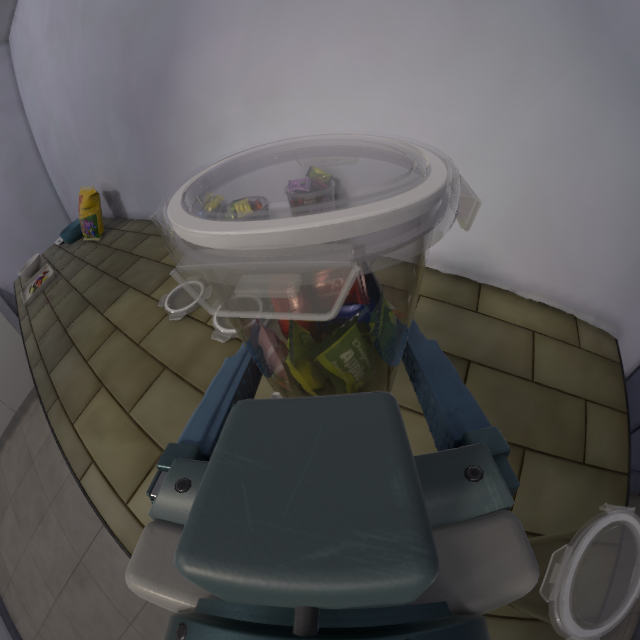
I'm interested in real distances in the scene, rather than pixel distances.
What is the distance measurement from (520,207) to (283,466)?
446mm

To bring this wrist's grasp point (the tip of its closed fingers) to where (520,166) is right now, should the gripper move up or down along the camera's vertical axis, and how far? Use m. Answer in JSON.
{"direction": "up", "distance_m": 0.216}

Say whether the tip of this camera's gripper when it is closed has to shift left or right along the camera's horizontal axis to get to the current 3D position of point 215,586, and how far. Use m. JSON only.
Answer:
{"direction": "left", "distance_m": 0.019}

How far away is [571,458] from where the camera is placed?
0.21 meters

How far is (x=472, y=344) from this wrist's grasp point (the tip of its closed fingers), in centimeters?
28.0

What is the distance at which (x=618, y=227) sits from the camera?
0.22 metres

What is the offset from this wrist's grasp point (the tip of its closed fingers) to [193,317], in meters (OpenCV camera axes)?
(-0.229, -0.011, 0.291)

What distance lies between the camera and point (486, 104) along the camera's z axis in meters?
0.24

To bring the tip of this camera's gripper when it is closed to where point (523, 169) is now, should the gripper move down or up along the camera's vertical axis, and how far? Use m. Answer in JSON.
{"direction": "up", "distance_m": 0.213}

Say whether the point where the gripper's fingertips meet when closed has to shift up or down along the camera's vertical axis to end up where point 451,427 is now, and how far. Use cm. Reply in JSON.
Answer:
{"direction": "down", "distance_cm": 2.6}

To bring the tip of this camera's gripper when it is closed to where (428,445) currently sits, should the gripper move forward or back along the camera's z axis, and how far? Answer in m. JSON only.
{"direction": "forward", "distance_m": 0.104}

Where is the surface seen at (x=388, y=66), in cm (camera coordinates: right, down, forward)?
(9.3, -34.4, 26.2)

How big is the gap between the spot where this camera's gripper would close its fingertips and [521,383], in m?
0.30

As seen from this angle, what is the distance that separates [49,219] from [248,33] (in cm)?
227.1

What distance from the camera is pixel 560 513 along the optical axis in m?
0.18

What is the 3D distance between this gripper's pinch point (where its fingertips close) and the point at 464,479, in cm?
12.6

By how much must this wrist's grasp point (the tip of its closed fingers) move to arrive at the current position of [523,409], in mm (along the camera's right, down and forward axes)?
(250, 105, 107)

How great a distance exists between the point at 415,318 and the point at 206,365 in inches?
12.43

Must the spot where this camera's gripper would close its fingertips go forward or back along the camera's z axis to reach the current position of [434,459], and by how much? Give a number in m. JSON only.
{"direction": "back", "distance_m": 0.113}

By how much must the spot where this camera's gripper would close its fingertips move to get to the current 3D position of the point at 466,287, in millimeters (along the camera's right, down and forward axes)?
(243, -62, 262)
